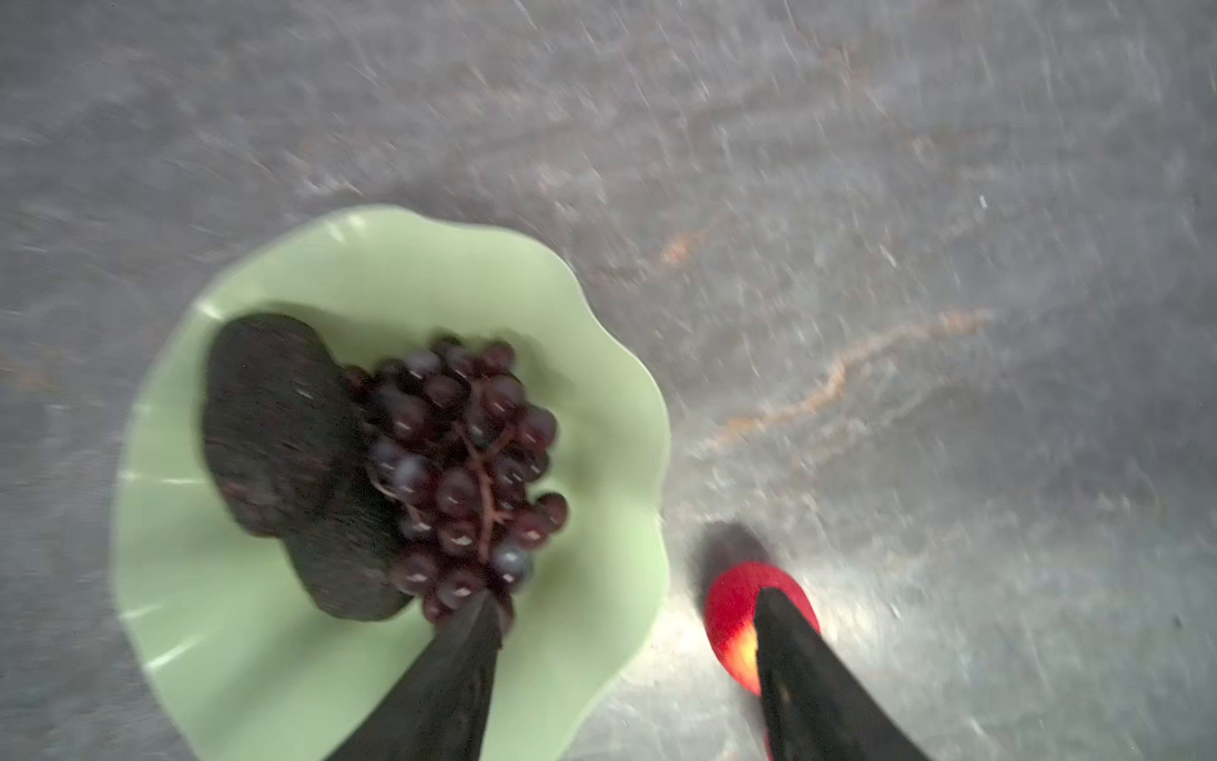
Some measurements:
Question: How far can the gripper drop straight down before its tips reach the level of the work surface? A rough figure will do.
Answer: To bring its tips level with the work surface, the hand must descend 0.14 metres.

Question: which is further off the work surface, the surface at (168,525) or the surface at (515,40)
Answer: Of the surface at (168,525) and the surface at (515,40), the surface at (168,525) is higher.

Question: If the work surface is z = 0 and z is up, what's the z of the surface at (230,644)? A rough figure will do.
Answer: Relative to the work surface, the height of the surface at (230,644) is 0.05 metres.

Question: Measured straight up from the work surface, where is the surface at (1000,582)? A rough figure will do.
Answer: The surface at (1000,582) is 0.00 metres above the work surface.

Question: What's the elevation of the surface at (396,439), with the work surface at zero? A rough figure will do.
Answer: The surface at (396,439) is 0.06 metres above the work surface.

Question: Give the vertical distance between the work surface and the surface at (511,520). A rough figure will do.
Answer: Measured up from the work surface, the surface at (511,520) is at 0.06 metres.

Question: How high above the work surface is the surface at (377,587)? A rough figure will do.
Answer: The surface at (377,587) is 0.05 metres above the work surface.

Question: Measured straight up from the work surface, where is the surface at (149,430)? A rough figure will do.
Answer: Measured up from the work surface, the surface at (149,430) is at 0.06 metres.

